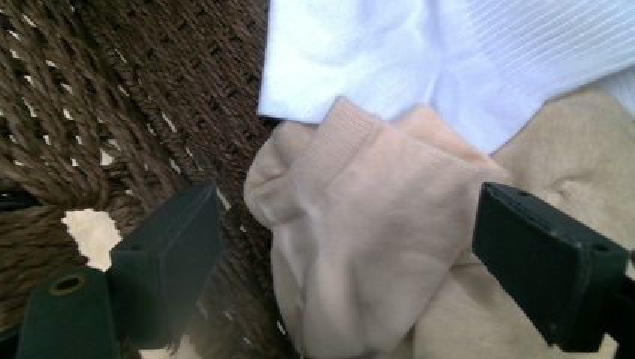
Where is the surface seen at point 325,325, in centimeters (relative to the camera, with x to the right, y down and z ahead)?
(0.3, 5.1, 11.3)

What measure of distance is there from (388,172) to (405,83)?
0.06 metres

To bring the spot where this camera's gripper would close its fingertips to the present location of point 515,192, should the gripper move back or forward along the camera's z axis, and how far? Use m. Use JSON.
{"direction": "back", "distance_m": 0.026}

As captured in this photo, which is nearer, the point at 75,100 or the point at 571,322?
the point at 571,322

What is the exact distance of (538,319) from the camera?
0.238 ft

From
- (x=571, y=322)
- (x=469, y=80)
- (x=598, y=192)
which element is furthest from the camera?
(x=469, y=80)

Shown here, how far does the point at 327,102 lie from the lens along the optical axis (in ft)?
0.50

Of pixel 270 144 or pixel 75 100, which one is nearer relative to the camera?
pixel 75 100

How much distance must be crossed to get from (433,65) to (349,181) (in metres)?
0.07

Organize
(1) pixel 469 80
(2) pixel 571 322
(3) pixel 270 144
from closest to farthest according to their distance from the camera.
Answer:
(2) pixel 571 322 → (1) pixel 469 80 → (3) pixel 270 144

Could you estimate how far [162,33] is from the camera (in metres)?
0.18

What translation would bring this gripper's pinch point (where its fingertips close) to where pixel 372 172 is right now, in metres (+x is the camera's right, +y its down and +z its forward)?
(0.011, -0.009, 0.002)

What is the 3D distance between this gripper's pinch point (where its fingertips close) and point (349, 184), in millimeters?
7

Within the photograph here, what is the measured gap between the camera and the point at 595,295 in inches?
2.43

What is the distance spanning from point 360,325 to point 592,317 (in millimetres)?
70

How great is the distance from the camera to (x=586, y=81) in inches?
4.77

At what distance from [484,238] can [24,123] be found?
14.5 cm

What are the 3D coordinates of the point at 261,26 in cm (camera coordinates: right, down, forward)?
(-3.0, -8.1, 17.2)

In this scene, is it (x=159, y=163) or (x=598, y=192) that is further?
(x=159, y=163)

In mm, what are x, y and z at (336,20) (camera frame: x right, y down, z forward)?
(9, -76, 155)

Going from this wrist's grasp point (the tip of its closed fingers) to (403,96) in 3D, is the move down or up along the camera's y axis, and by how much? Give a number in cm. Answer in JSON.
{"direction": "up", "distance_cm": 4.4}

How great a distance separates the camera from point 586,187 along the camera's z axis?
0.373 feet

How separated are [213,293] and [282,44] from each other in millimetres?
117

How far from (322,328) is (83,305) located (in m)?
0.08

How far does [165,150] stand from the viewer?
178 millimetres

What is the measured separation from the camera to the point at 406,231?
0.12m

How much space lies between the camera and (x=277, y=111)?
0.15 meters
